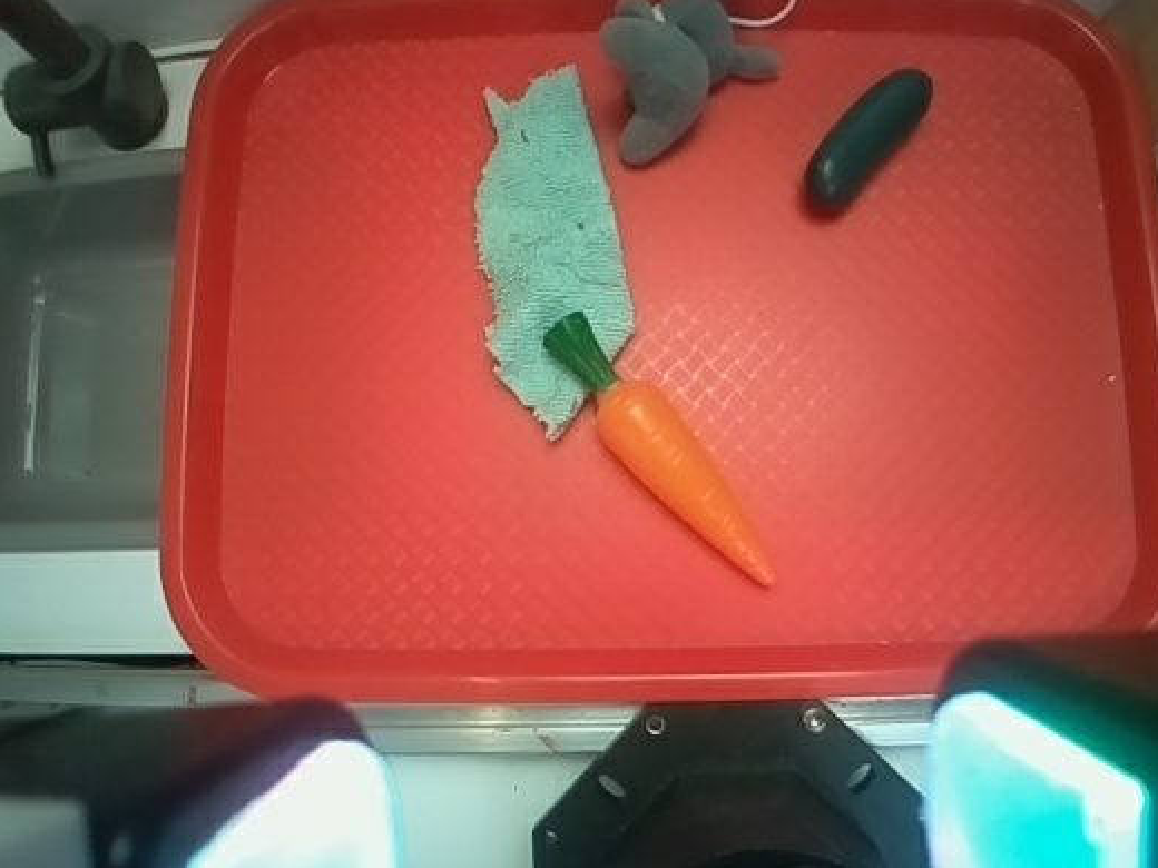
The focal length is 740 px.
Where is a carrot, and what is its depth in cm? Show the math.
Position in the image: (682, 466)
Endpoints: (554, 324), (771, 584)
Size in the image = sqrt((771 - 554)**2 + (584 - 324)**2) = 339 px
True size ~ 12.8 cm
Depth = focal length * true size / size in the image = 740 * 12.8 / 339 = 27.9 cm
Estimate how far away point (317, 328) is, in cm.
29.6
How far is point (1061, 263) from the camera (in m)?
0.31
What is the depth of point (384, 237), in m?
0.30
